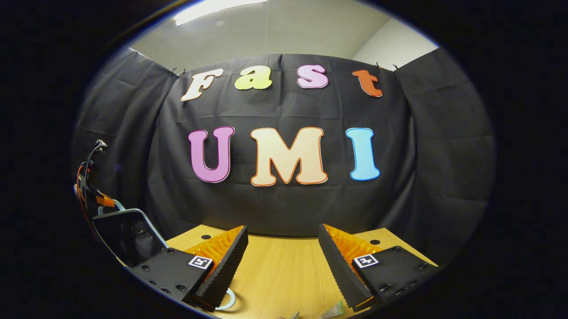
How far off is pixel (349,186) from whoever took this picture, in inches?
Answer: 26 inches.
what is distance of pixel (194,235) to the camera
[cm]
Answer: 59 centimetres.
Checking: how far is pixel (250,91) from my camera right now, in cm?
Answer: 70 centimetres.
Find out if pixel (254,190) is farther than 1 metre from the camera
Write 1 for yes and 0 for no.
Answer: 0
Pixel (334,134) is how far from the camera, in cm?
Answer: 68 centimetres.
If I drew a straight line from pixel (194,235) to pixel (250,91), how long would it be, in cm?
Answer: 99 centimetres.
